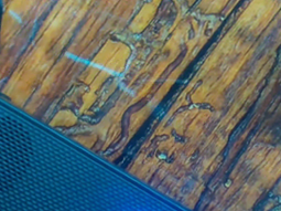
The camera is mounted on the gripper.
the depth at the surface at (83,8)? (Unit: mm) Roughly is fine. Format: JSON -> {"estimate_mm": 346}
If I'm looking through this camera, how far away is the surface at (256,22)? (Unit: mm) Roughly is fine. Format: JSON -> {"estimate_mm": 346}
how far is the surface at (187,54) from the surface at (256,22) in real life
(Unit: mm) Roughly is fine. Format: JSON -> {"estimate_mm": 52}
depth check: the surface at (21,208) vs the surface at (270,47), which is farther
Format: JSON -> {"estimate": "surface at (270,47)"}
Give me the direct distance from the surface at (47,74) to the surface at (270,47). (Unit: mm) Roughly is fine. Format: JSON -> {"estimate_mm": 155}
